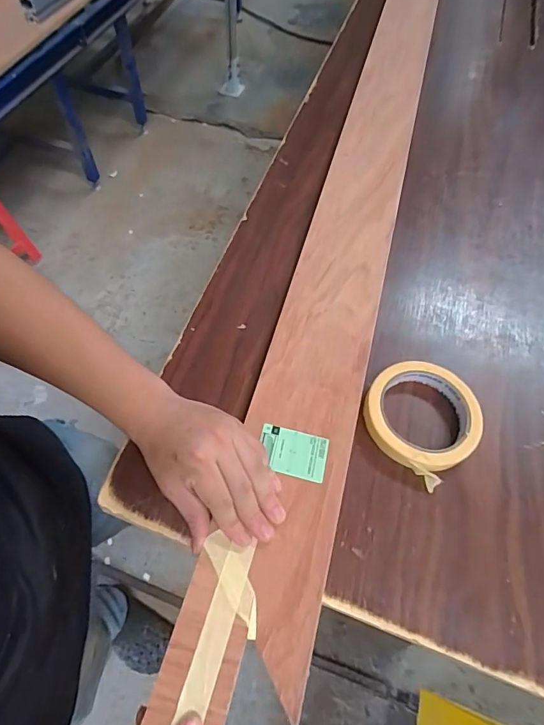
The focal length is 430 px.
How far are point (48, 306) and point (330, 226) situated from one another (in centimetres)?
33.8

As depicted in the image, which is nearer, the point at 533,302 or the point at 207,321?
the point at 207,321

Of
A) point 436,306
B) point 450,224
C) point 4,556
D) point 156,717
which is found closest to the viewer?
point 156,717

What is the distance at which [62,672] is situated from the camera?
37.9cm

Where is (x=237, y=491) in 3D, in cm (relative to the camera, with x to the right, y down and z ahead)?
(-2.8, 9.9, 34.6)

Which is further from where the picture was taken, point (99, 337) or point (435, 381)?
point (435, 381)

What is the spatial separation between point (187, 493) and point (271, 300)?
221mm

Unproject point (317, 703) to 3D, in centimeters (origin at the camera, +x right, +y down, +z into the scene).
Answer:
(10.1, 78.6, 108.5)

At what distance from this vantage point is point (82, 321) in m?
0.349

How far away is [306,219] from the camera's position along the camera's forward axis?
0.541 metres

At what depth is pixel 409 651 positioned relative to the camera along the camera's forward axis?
1153mm

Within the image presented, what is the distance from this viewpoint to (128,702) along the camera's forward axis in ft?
3.543

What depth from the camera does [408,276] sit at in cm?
51.5

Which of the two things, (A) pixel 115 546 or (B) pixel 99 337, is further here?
(A) pixel 115 546

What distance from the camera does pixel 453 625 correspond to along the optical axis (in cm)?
35.7

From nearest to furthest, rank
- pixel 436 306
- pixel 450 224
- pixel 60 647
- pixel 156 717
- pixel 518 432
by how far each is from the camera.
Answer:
pixel 156 717 < pixel 60 647 < pixel 518 432 < pixel 436 306 < pixel 450 224

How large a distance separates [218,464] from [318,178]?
1.381 ft

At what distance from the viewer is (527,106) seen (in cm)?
70.8

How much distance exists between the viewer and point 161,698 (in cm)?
30.7

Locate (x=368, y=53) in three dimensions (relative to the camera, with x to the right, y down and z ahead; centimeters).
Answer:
(16.7, -53.7, 72.4)

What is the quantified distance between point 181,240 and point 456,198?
1.385 meters

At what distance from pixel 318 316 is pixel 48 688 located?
1.325 ft

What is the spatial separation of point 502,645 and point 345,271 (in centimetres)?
35.0
